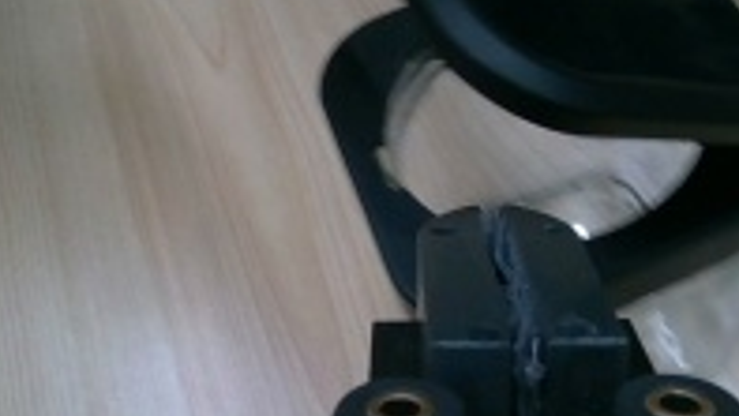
Of the spot at (549, 384) and the spot at (241, 39), the one with the larger depth is the spot at (241, 39).
The estimated depth of the spot at (737, 331) from the camera is 196 mm.
As the crow flies, the spot at (361, 365) to the spot at (710, 350) is 88 mm.
The spot at (714, 106) sits 125 mm from the camera.
